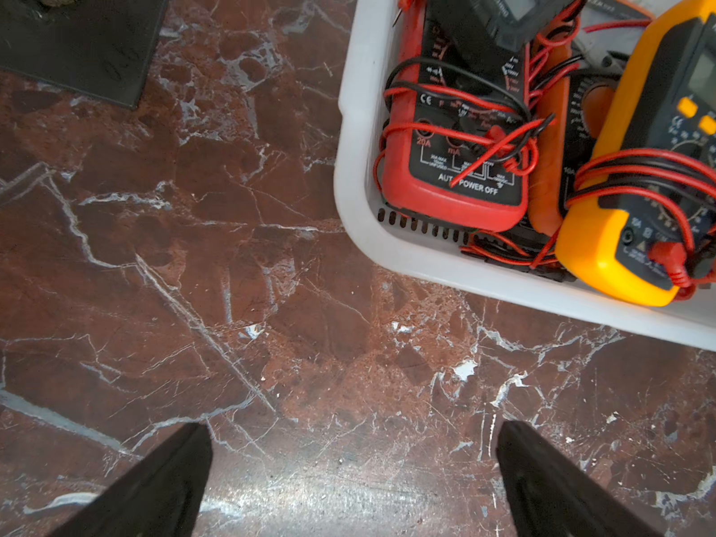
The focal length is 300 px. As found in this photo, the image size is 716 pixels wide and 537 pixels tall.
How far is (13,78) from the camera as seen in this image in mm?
192

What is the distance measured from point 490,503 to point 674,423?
0.21m

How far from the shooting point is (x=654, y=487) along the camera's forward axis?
28.8 cm

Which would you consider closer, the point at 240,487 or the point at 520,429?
the point at 520,429

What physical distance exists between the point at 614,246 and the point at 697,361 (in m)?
0.29

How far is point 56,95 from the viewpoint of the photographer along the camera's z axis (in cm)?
19.8

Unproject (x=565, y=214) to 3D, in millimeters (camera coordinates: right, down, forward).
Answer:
(131, -32, 192)

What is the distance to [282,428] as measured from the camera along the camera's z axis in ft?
0.71

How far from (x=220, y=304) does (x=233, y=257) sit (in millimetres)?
32

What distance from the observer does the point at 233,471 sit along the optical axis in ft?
0.68

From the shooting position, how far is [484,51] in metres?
0.16

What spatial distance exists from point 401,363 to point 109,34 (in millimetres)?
306

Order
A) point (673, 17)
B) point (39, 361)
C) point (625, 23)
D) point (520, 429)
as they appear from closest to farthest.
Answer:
1. point (520, 429)
2. point (673, 17)
3. point (39, 361)
4. point (625, 23)

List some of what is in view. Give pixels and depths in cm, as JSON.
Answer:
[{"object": "tabletop", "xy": [157, 279], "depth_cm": 20.4}, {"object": "black plate", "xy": [42, 42], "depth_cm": 19.5}]

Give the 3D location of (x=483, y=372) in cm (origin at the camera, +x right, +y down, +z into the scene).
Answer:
(10.5, 8.2, 25.6)

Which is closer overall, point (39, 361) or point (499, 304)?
point (39, 361)

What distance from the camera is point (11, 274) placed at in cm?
18.5

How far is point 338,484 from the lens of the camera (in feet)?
0.73
